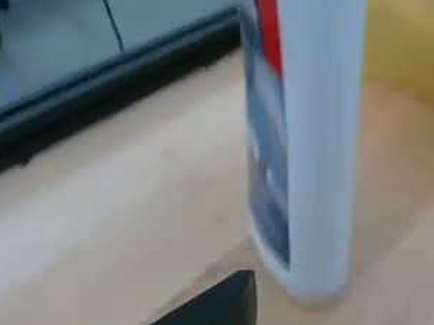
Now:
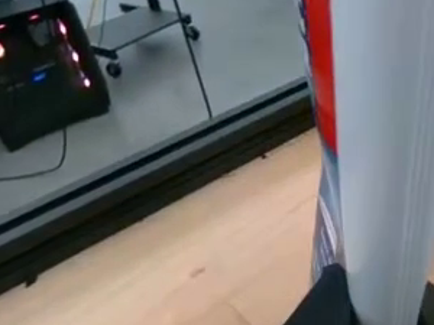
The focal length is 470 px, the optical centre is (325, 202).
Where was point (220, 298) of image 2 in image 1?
[190, 171]
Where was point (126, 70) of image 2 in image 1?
[14, 1]
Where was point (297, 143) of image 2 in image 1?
[237, 59]
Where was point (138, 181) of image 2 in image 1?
[107, 85]
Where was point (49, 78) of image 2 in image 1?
out of view
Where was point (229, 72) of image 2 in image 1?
[136, 8]
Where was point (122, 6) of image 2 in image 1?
out of view
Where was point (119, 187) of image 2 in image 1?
[92, 89]
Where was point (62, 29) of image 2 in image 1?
out of view
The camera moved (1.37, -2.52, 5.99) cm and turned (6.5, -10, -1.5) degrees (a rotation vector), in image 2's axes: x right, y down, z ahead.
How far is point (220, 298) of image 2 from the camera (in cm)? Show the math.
Match in image 1: (190, 171)
Lens distortion: small
With the camera's turn undone = (190, 171) rotated by (-6.5, 10, 1.5) degrees = (276, 222)
Disparity in y = 222 - 298 = -76 px
Pixels from centre = 222 - 202 = 20 px
Depth = (focal length · move down - pixels from centre · move ahead) / disparity = (470 · (-2.52) - 20 · 5.99) / (-76) = (-1184.4 - 119.8) / (-76) = -1304.2 / (-76) = 17.2 cm
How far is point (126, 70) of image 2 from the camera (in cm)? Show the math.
Match in image 1: (14, 1)
Lens distortion: small
With the camera's turn undone = (14, 1) rotated by (-6.5, 10, 1.5) degrees = (134, 70)
Disparity in x = 134 - 126 = 8 px, too small to triangulate
Depth ≈ 252.2 cm
